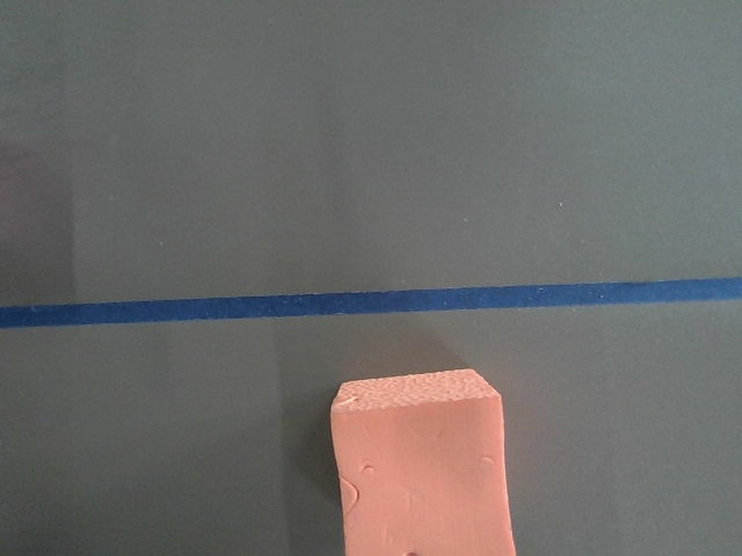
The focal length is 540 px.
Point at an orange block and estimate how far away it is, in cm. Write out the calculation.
Location: (419, 439)
Endpoints: (340, 475), (503, 461)
Size in the image = √((503 − 340)² + (475 − 461)²) = 164 px
Real size ≈ 5.5 cm
Distance from the camera = focal length × real size / size in the image = 540 × 5.5 / 164 = 18.1 cm
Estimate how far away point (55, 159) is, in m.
0.248
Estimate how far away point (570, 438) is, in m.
0.238
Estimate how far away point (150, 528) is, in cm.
24.1
